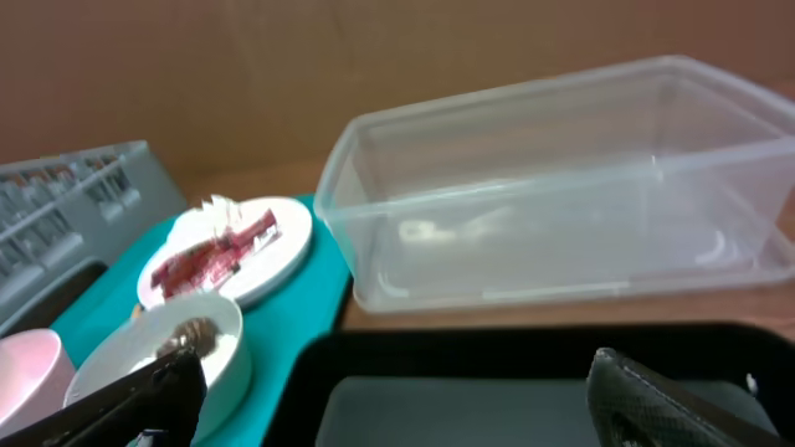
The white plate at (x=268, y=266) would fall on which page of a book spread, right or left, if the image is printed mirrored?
right
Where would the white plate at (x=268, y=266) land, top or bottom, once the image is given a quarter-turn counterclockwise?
bottom
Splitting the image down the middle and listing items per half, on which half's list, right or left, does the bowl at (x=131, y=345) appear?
left
